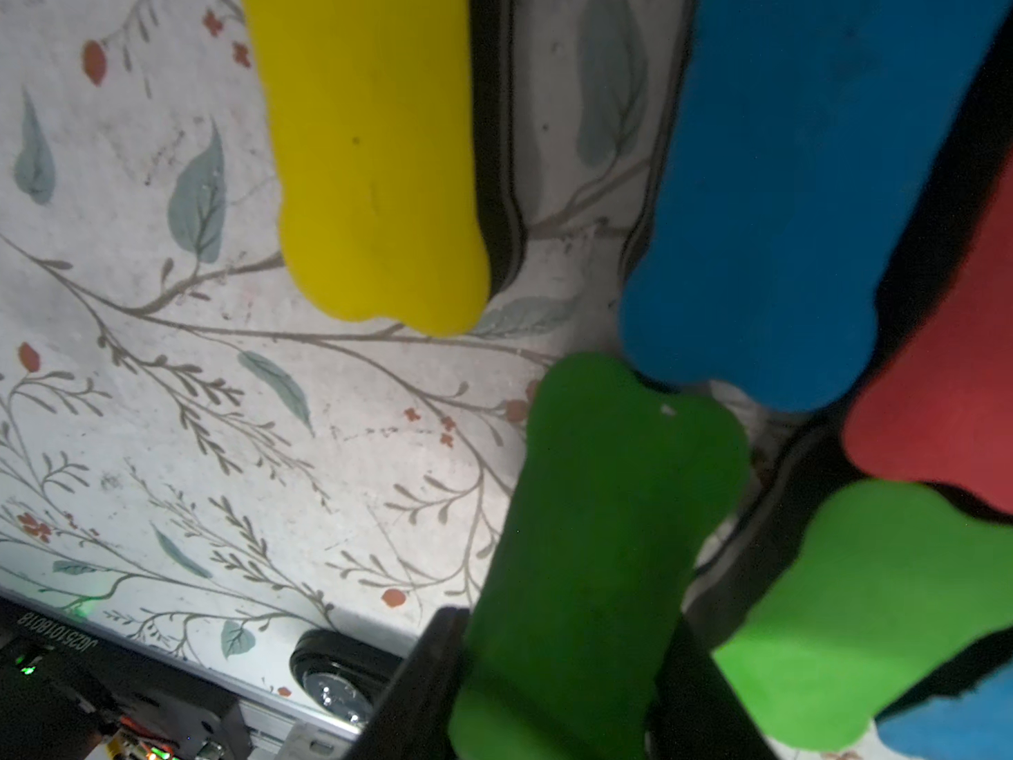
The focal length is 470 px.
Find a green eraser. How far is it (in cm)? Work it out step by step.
Position in the image: (636, 471)
Opposite edges: (497, 548), (679, 611)
Apparent size = √((679 − 497)² + (611 − 548)²) = 193 px
Real size ≈ 3.3 cm
Depth = focal length × real size ÷ apparent size = 470 × 3.3 ÷ 193 = 8.0 cm
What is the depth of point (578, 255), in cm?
8.8
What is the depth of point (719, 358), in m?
0.07
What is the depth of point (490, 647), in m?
0.07
